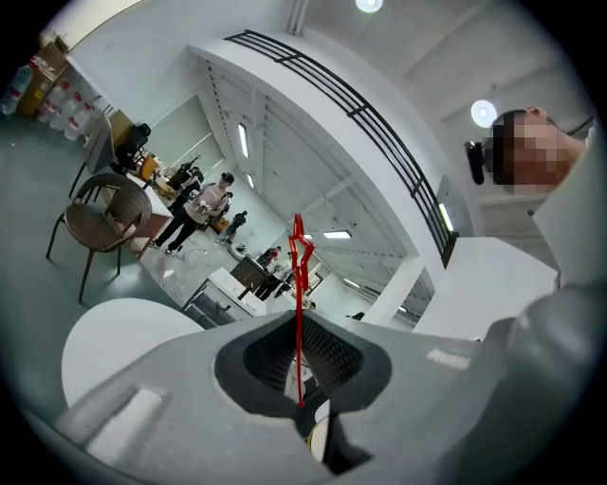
measured depth of the spot at pixel column 257, row 247	4.96m
measured depth of the spot at pixel column 384, row 116	1.68m
measured depth of the spot at pixel column 300, row 126	1.88m
measured depth of the spot at pixel column 362, row 123	1.70m
measured depth of the spot at pixel column 375, row 119	1.70m
measured depth of the spot at pixel column 408, row 154	1.83m
the spot at pixel column 404, row 256 depth value	2.48m
estimated 3D distance, the spot at pixel column 375, row 119 to the spot at pixel column 404, row 256	2.52m
